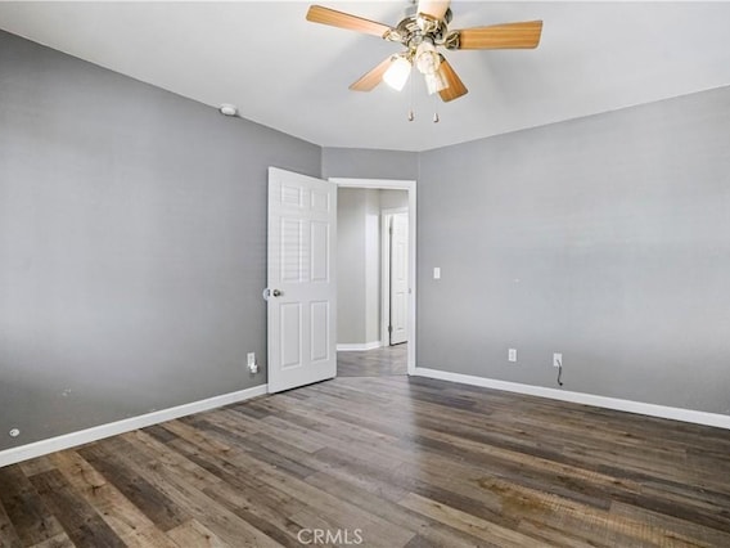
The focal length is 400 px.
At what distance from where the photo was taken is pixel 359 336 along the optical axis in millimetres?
5827

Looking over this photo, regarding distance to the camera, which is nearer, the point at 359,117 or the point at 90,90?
the point at 90,90

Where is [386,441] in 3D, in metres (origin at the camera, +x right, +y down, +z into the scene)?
(0.14, 1.08, 2.55)

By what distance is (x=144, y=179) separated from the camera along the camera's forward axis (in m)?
2.92

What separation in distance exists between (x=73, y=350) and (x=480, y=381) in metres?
3.32

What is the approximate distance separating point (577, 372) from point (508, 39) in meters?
2.74

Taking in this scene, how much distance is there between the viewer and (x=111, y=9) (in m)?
2.13

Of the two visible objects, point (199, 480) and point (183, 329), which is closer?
point (199, 480)

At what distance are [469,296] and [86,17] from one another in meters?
3.56

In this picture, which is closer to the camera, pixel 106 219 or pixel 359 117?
pixel 106 219

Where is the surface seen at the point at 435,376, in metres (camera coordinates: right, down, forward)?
(0.76, 1.09, 4.22)

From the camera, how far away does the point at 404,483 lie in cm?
205

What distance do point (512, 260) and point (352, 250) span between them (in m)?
2.67

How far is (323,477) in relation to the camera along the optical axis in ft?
6.95

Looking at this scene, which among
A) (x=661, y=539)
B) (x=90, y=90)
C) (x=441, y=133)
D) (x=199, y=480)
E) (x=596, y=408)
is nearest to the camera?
(x=661, y=539)

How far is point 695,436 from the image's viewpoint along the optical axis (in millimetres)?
2580

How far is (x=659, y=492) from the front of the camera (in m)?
1.93

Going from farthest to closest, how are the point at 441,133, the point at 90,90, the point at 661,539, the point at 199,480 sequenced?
1. the point at 441,133
2. the point at 90,90
3. the point at 199,480
4. the point at 661,539

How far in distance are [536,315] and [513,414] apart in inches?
38.8

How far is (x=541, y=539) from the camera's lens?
1.59m

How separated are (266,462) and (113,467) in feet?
2.78

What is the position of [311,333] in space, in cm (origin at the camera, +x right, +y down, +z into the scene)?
(-53, 60, 399)

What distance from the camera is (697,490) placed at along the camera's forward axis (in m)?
1.94
